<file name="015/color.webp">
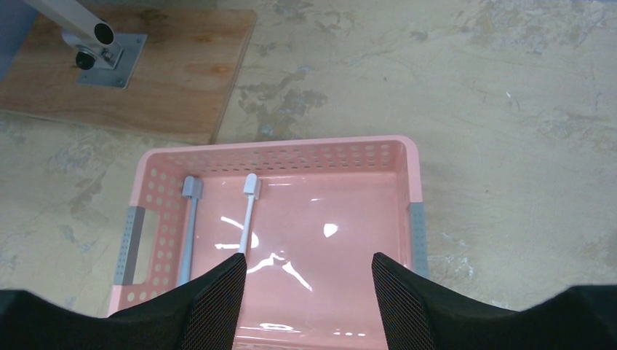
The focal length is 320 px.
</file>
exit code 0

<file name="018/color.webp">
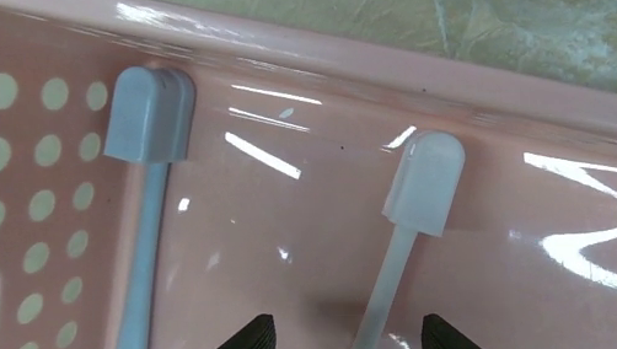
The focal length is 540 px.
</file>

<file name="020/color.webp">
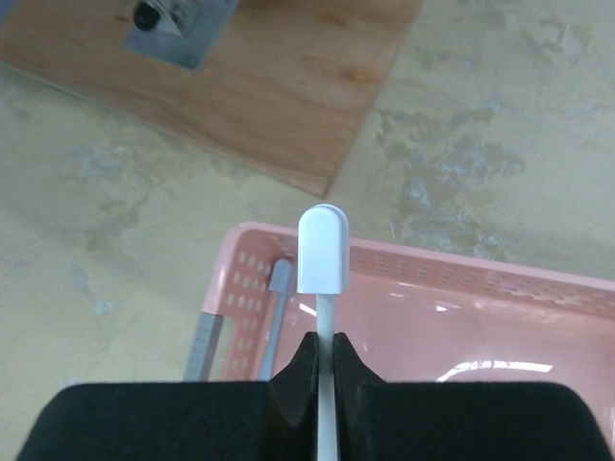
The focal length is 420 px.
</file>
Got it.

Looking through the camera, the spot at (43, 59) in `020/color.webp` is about 0.47 metres away.
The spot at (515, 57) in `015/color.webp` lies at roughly 0.38 metres from the camera.
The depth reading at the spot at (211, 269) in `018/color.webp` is 0.18 metres.
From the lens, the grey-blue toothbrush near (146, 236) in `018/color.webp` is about 0.17 metres away.
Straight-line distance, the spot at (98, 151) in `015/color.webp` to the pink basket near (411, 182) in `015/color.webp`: 0.46 metres.
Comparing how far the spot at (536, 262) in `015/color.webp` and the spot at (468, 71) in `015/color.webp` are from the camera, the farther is the spot at (468, 71) in `015/color.webp`.
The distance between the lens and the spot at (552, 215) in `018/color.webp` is 0.15 metres.
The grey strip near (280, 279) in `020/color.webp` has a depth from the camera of 0.33 metres.
